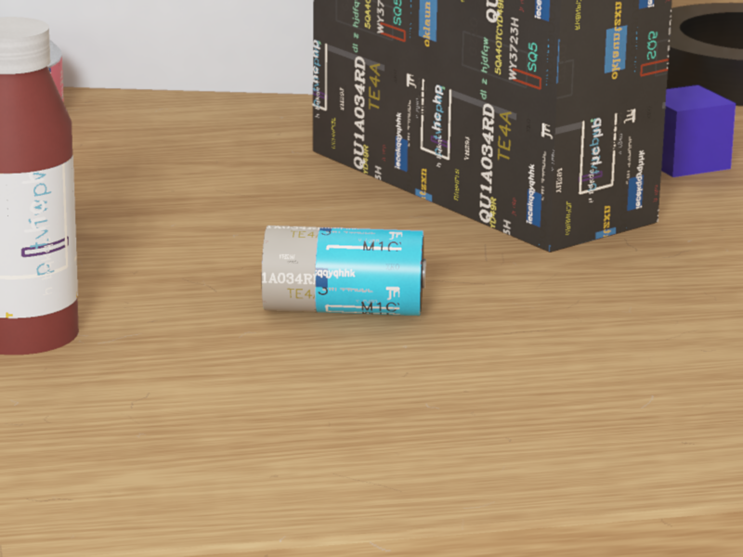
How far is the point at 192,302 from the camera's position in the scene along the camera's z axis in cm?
91.8

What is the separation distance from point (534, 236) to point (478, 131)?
0.052 m

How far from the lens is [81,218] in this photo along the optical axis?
1.006 m

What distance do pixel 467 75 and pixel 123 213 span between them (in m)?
0.160

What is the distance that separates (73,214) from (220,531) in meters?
0.178

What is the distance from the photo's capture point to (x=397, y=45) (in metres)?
1.026

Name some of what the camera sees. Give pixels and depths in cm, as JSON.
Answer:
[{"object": "battery", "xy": [343, 270], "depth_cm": 89.0}]

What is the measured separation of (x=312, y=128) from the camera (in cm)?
109.1

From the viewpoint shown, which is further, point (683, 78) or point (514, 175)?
point (683, 78)

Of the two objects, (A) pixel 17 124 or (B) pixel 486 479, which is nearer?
(B) pixel 486 479

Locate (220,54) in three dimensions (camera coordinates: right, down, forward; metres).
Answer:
(-0.076, -0.113, 1.178)

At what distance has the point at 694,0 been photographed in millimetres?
1370

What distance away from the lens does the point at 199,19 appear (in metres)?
1.172

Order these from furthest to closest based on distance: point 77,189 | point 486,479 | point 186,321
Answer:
point 77,189 > point 186,321 > point 486,479

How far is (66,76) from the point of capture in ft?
3.893

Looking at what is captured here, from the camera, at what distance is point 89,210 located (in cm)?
101.6

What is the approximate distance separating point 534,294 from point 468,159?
96 millimetres

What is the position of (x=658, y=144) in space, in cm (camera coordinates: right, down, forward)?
(12.2, -5.7, 99.5)
